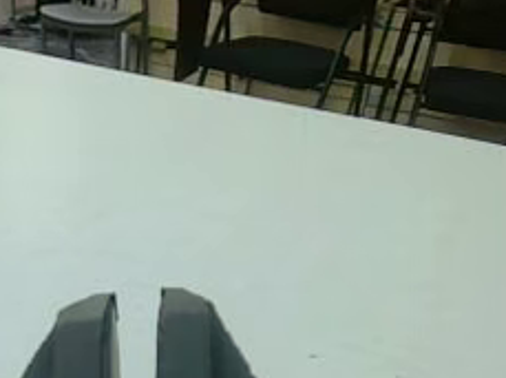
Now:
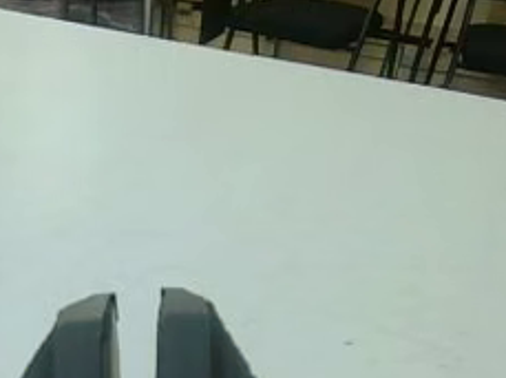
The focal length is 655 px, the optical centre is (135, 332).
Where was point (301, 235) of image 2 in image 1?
[269, 257]
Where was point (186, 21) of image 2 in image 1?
[161, 58]
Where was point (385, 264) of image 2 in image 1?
[348, 284]
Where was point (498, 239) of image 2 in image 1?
[453, 263]
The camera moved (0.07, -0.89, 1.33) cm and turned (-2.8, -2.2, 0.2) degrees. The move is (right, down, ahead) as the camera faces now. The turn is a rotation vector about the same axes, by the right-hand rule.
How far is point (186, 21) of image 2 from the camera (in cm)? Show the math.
Same point in image 1: (161, 58)
Lens distortion: small
With the camera's turn undone = (161, 58) rotated by (2.8, 2.2, -0.2) degrees = (186, 19)
Parallax in y = 19 - 21 = -2 px, too small to triangulate
Estimated depth ≈ 278.8 cm
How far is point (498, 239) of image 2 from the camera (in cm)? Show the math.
Same point in image 1: (453, 263)
Lens distortion: small
With the camera's turn undone = (453, 263) rotated by (2.8, 2.2, -0.2) degrees = (487, 228)
Parallax in x = 487 - 498 = -11 px
Pixels from centre = 487 - 135 = 352 px
Depth = (focal length · move right - pixels from centre · move ahead) / parallax = (655 · 0.07 - 352 · 1.33) / (-11) = (45.85 - 468.16) / (-11) = -422.31 / (-11) = 38.4 cm
